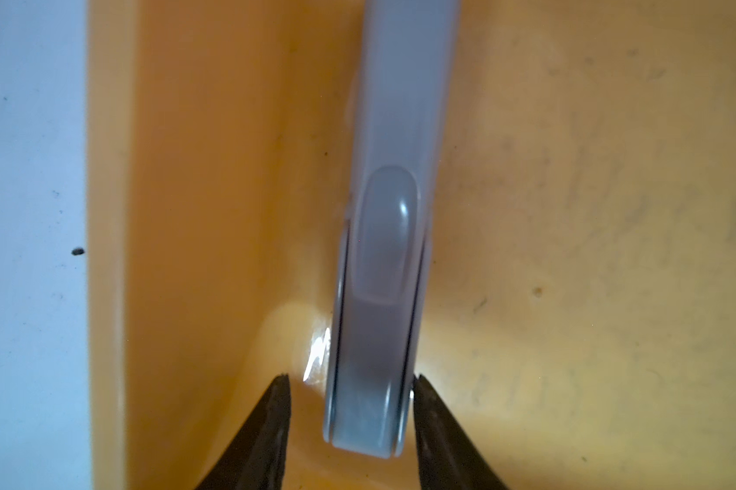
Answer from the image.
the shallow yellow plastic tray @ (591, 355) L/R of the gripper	right
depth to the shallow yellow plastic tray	5 inches
